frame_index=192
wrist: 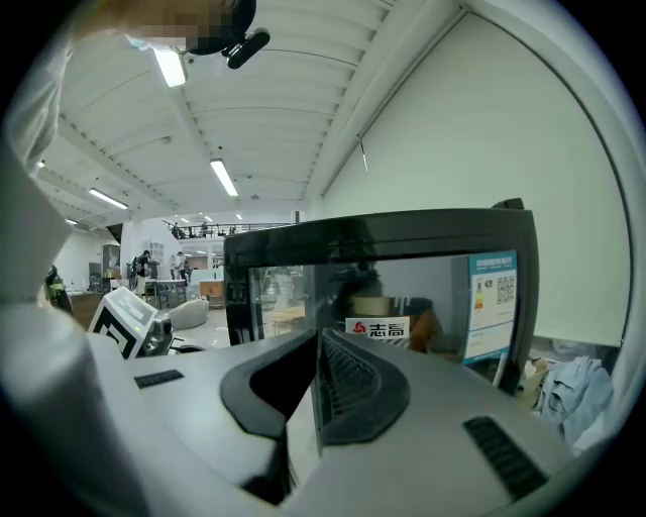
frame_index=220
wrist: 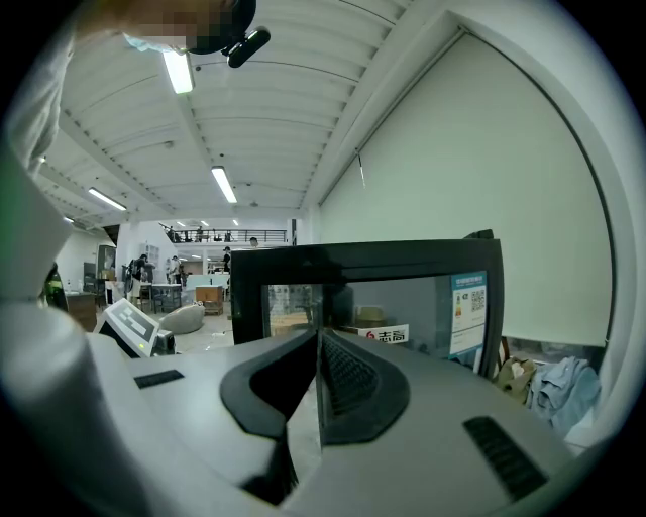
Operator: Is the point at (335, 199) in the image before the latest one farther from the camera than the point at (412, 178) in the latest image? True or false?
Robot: True.
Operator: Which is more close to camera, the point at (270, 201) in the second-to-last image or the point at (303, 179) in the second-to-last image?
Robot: point at (303, 179) in the second-to-last image
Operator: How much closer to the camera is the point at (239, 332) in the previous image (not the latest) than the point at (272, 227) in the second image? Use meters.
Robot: 4.34
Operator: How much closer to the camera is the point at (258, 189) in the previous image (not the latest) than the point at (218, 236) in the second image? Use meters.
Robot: 1.10
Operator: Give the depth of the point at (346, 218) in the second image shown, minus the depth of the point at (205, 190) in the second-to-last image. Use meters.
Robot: -0.67
